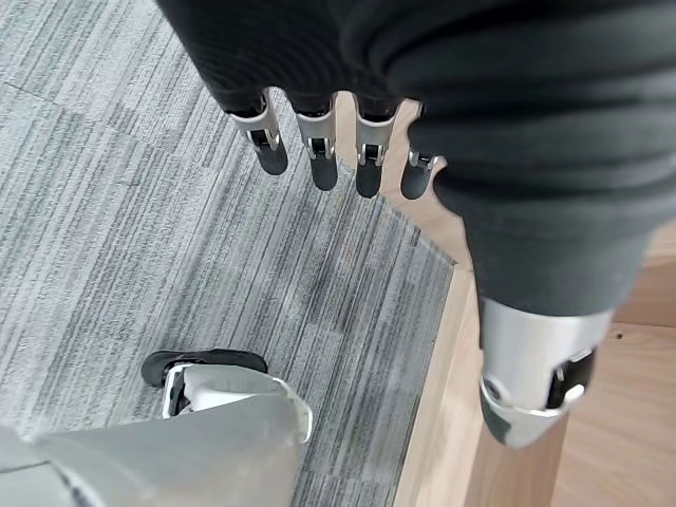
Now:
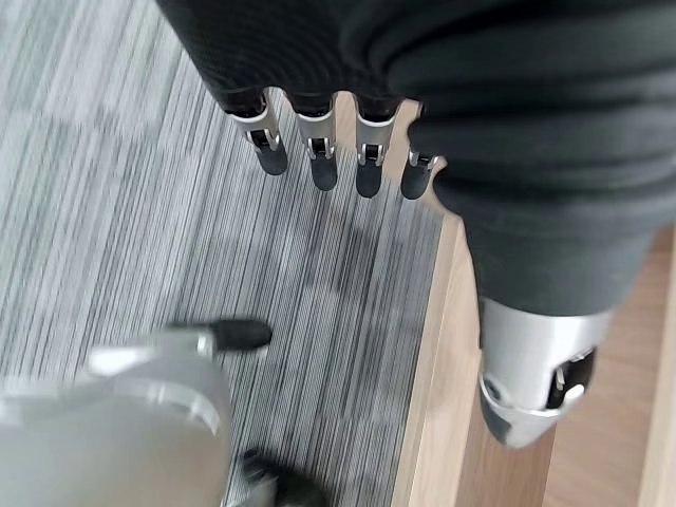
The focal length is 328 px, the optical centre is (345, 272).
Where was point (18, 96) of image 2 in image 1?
[29, 80]
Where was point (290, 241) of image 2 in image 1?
[300, 272]
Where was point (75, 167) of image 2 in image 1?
[80, 164]
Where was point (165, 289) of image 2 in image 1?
[157, 310]
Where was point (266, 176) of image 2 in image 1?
[283, 203]
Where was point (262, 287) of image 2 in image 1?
[264, 318]
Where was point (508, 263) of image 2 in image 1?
on the gripper
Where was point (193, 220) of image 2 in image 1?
[200, 238]
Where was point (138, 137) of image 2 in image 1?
[155, 144]
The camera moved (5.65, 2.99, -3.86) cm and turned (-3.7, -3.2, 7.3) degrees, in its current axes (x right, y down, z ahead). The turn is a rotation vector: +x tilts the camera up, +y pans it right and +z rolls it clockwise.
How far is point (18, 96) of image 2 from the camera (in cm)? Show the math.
Match in image 1: (29, 80)
Lens distortion: small
Without the rotation = (29, 80) rotated by (3.7, 3.2, -7.3) degrees = (30, 102)
Parallax in x = 30 - 18 = 12 px
Pixels from centre = 30 - 345 = -315 px
Depth = (focal length * move right - pixels from centre * move ahead) / parallax = (328 * 5.65 - (-315) * (-3.86)) / 12 = (1853.2 - 1215.9) / 12 = 637.3 / 12 = 53.1 cm
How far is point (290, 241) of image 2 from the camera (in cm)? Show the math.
Match in image 1: (300, 272)
Lens distortion: small
Without the rotation = (300, 272) rotated by (3.7, 3.2, -7.3) degrees = (317, 255)
Parallax in x = 317 - 290 = 27 px
Pixels from centre = 317 - 345 = -28 px
Depth = (focal length * move right - pixels from centre * move ahead) / parallax = (328 * 5.65 - (-28) * (-3.86)) / 27 = (1853.2 - 108.08) / 27 = 1745.12 / 27 = 64.6 cm
